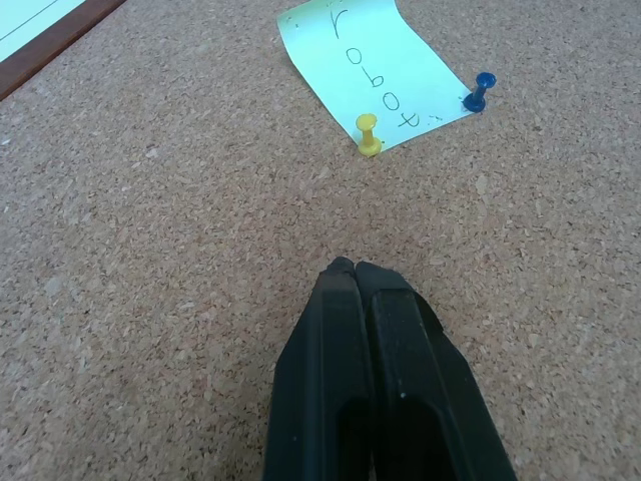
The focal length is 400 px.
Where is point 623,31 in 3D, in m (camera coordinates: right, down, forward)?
(0.129, -0.091, 0.167)

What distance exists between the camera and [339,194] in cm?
12.4

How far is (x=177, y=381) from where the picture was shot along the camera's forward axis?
0.094 metres

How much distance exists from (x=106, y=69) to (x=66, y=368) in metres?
0.131

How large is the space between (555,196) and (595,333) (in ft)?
0.142

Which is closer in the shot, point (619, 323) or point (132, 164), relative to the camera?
point (619, 323)

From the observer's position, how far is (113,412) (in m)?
0.091

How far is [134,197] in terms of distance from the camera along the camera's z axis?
127mm

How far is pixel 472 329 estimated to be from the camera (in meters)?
0.098

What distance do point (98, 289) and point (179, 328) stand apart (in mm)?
28

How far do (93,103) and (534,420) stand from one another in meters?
0.180

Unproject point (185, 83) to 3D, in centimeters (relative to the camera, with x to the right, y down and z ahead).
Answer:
(-5.5, -6.5, 15.9)

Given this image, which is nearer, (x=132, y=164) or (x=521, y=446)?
(x=521, y=446)

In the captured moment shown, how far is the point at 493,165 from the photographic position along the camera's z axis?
0.128 m

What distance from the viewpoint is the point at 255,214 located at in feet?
0.396

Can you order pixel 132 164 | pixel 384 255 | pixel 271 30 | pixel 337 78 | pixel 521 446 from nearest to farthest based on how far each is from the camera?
pixel 521 446 < pixel 384 255 < pixel 132 164 < pixel 337 78 < pixel 271 30

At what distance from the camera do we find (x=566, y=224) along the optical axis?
114 mm

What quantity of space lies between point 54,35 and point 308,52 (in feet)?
0.403

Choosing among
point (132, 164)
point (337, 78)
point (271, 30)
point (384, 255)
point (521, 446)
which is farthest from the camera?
point (271, 30)

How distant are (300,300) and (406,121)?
0.078 metres

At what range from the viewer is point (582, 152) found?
0.129m

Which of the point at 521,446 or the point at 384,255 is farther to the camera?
the point at 384,255

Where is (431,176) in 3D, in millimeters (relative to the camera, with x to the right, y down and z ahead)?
(35, -21, 126)
